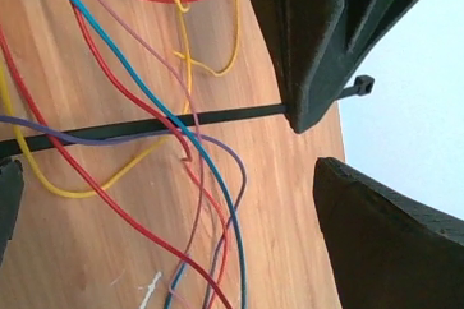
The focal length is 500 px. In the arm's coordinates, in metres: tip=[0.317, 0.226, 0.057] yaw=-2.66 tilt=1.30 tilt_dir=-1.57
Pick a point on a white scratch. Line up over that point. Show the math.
White scratch: at (152, 285)
Going straight down, the gripper lands at: (62, 169)
Error right in the picture ≈ 0.069 m
Error up in the picture ≈ -0.050 m
Picture right, in the arm's axes = (cos(yaw), sin(yaw)) = (cos(-2.66), sin(-2.66)) = (-0.886, -0.463)
Picture up, in the arm's axes = (-sin(yaw), cos(yaw)) = (0.463, -0.886)
Move = error right × picture right + error up × picture up = 0.069 × (-0.886, -0.463) + (-0.050) × (0.463, -0.886) = (-0.084, 0.012) m
Goal = tip + move = (0.317, 0.226) + (-0.084, 0.012) = (0.233, 0.238) m
Length of the move = √((-0.084)² + 0.012²) = 0.085 m
Already lined up (within 0.02 m)? 0.085 ≥ 0.02, so no
